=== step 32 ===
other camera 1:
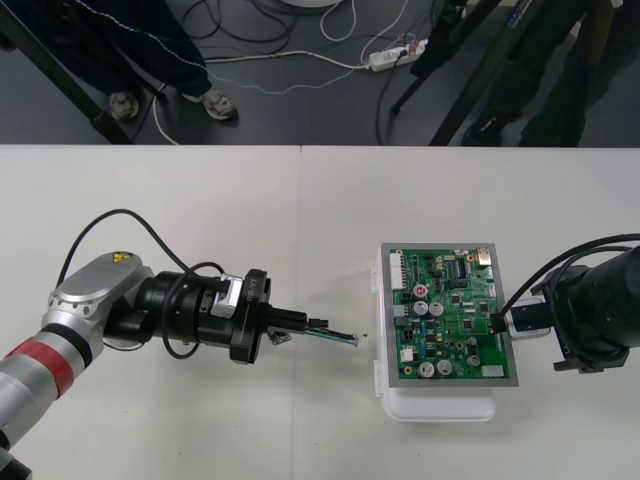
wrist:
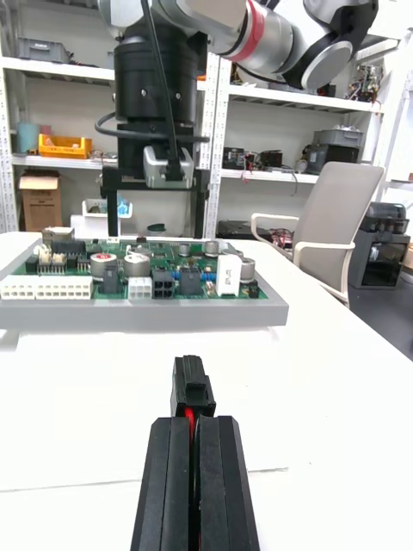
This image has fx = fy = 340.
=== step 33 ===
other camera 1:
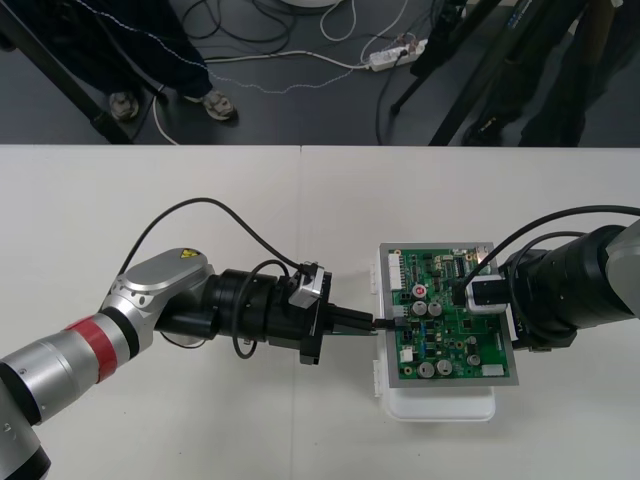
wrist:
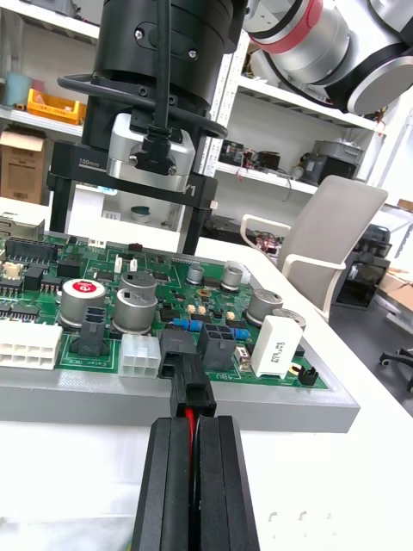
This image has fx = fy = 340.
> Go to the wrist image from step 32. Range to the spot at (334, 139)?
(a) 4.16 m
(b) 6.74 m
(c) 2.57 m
c
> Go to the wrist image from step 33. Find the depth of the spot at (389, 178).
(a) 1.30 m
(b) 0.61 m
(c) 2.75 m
c
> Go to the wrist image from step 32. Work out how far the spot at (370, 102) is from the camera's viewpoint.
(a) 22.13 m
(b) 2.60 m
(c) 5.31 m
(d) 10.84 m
b
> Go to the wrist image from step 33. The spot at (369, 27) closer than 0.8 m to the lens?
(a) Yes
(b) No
a
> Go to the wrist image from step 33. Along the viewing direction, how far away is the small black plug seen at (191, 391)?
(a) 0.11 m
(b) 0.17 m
a
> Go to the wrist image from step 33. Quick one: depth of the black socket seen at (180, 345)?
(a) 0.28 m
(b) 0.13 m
b
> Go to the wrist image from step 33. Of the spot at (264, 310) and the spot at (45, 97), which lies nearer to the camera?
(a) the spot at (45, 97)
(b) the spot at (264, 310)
b
